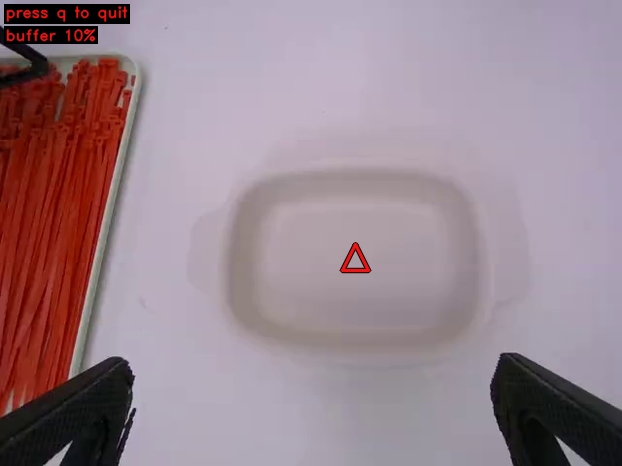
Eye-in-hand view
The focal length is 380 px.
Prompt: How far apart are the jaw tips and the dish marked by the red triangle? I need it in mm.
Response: 217 millimeters

